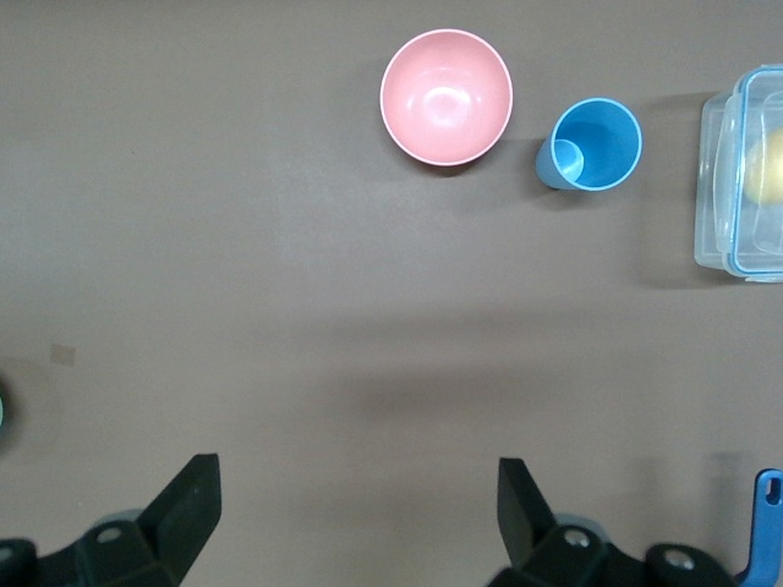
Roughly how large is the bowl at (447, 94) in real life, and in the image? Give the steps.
Physical size ≈ 13.5 cm
Edges: (446, 29), (446, 165)
Apparent size = 165 - 29 = 136 px
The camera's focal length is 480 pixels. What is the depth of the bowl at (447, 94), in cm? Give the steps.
Depth = focal length × physical size / apparent size = 480 × 13.5 / 136 = 47.6 cm
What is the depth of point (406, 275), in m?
0.556
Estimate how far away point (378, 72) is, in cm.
53.4
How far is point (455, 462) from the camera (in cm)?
57.8
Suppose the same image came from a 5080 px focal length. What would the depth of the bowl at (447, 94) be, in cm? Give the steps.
Depth = focal length × physical size / apparent size = 5080 × 13.5 / 136 = 504.3 cm
